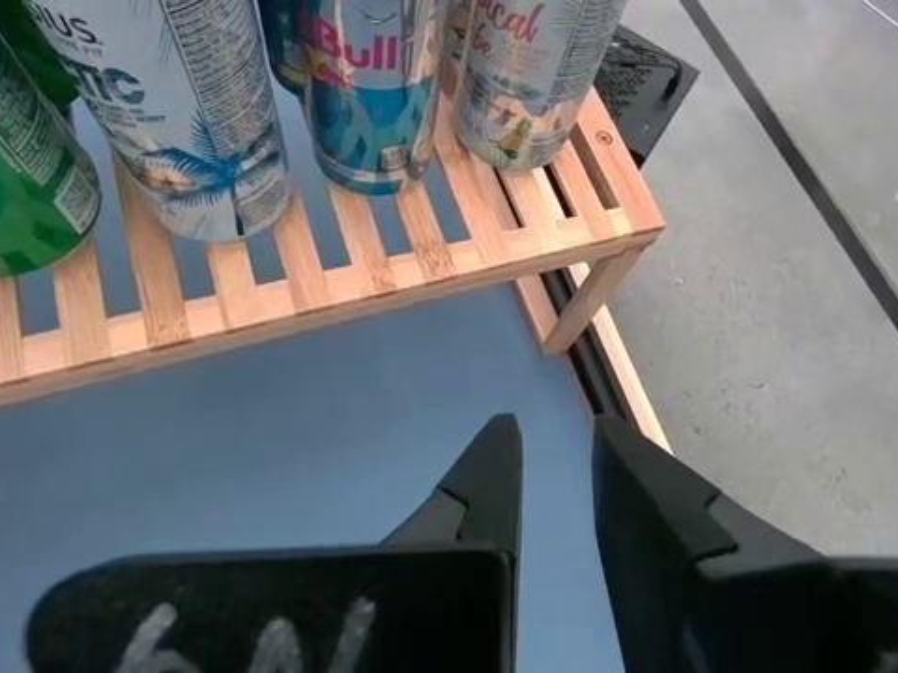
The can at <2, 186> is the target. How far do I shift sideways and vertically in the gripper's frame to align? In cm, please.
16.8 cm left, 3.6 cm up
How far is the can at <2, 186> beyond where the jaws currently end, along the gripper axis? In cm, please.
Approximately 9.2 cm
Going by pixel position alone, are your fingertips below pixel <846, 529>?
No
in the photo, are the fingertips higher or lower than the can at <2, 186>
Lower
